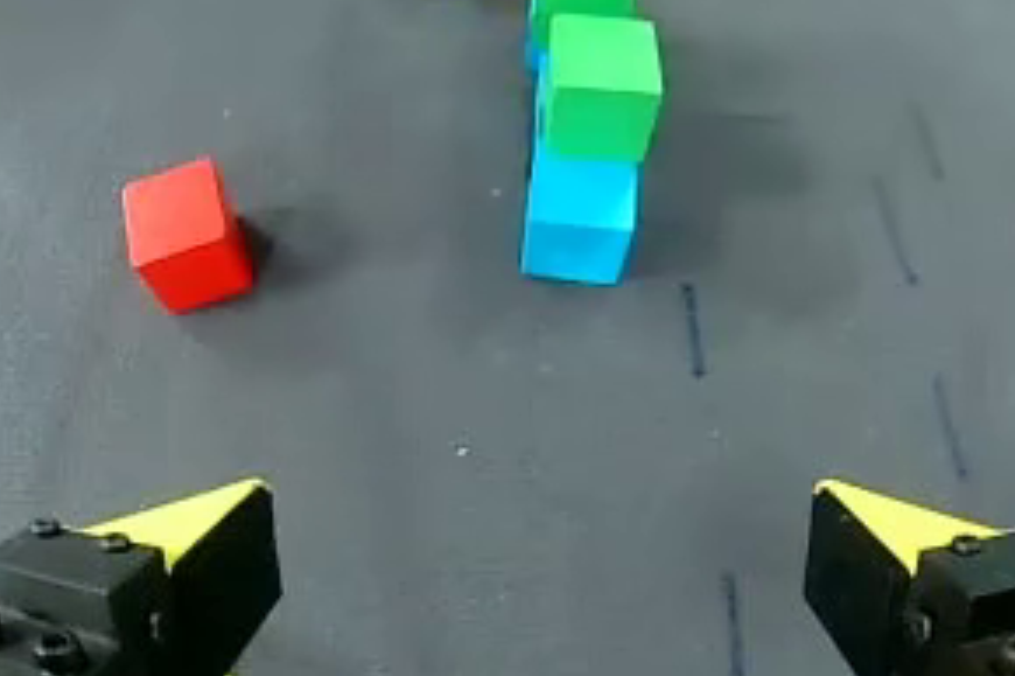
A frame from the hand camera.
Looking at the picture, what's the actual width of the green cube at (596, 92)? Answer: 31 millimeters
